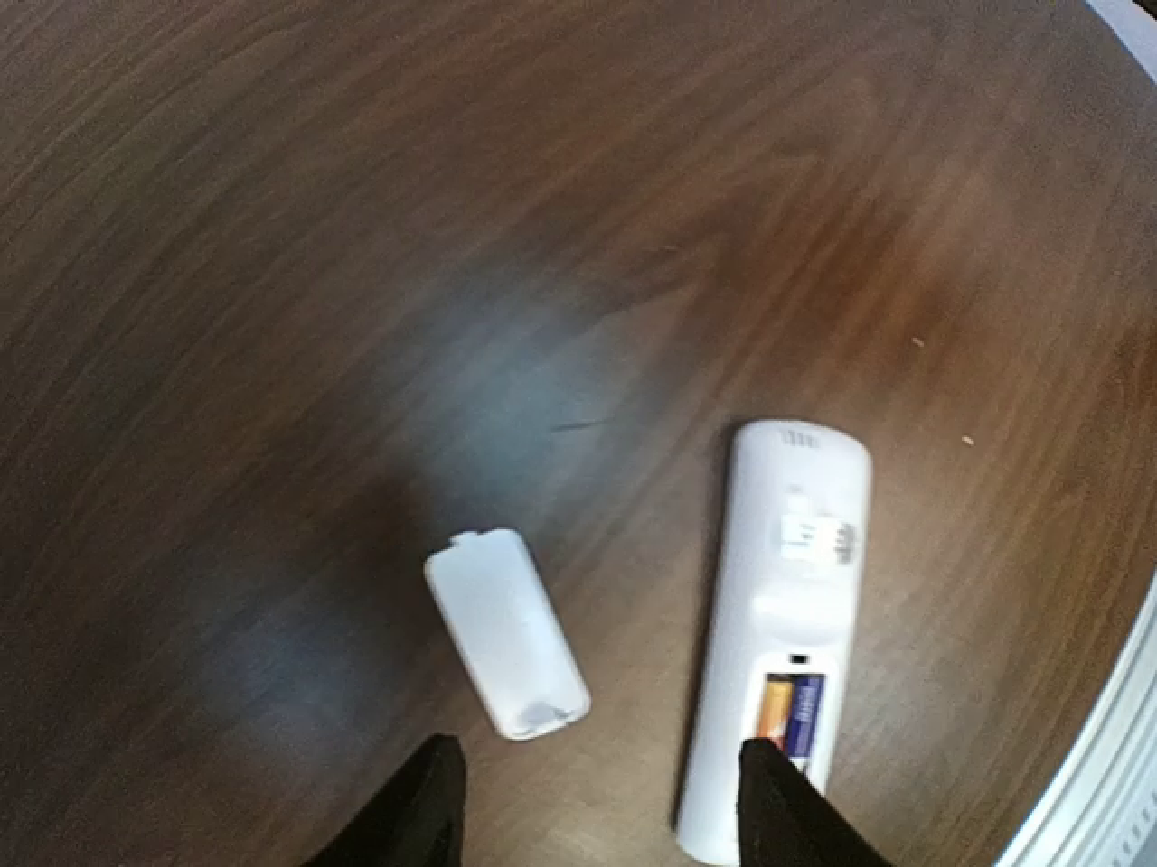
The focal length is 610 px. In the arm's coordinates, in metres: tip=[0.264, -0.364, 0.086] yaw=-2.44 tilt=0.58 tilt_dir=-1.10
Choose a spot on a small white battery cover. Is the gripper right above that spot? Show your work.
Small white battery cover: pixel (483, 582)
Going straight down, the gripper lands at: (560, 672)
Offset right in the image ≈ -0.022 m
Offset up in the image ≈ 0.027 m
Image right, in the arm's axes = (cos(yaw), sin(yaw)) = (cos(-2.44), sin(-2.44)) = (-0.764, -0.645)
Image up, in the arm's axes = (-sin(yaw), cos(yaw)) = (0.645, -0.764)
Move = offset right * image right + offset up * image up = -0.022 * (-0.764, -0.645) + 0.027 * (0.645, -0.764) = (0.034, -0.006) m
Goal = tip + move = (0.264, -0.364) + (0.034, -0.006) = (0.298, -0.370) m
Distance to move = sqrt(0.034^2 + (-0.006)^2) = 0.035 m
Lined up (within 0.02 m)? 0.035 >= 0.02, so no
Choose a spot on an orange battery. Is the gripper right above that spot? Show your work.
Orange battery: pixel (778, 690)
Going straight down, the gripper lands at: (560, 672)
Offset right in the image ≈ 0.061 m
Offset up in the image ≈ -0.006 m
Image right, in the arm's axes = (cos(yaw), sin(yaw)) = (cos(-2.44), sin(-2.44)) = (-0.764, -0.645)
Image up, in the arm's axes = (-sin(yaw), cos(yaw)) = (0.645, -0.764)
Move = offset right * image right + offset up * image up = 0.061 * (-0.764, -0.645) + (-0.006) * (0.645, -0.764) = (-0.050, -0.035) m
Goal = tip + move = (0.264, -0.364) + (-0.050, -0.035) = (0.214, -0.399) m
Distance to move = sqrt((-0.050)^2 + (-0.035)^2) = 0.061 m
Lined up (within 0.02 m)? 0.061 >= 0.02, so no
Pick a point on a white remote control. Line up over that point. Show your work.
White remote control: pixel (801, 477)
Going straight down, the gripper lands at: (560, 672)
Offset right in the image ≈ 0.067 m
Offset up in the image ≈ 0.056 m
Image right, in the arm's axes = (cos(yaw), sin(yaw)) = (cos(-2.44), sin(-2.44)) = (-0.764, -0.645)
Image up, in the arm's axes = (-sin(yaw), cos(yaw)) = (0.645, -0.764)
Move = offset right * image right + offset up * image up = 0.067 * (-0.764, -0.645) + 0.056 * (0.645, -0.764) = (-0.015, -0.086) m
Goal = tip + move = (0.264, -0.364) + (-0.015, -0.086) = (0.249, -0.450) m
Distance to move = sqrt((-0.015)^2 + (-0.086)^2) = 0.087 m
Already lined up (within 0.02 m)? 0.087 >= 0.02, so no
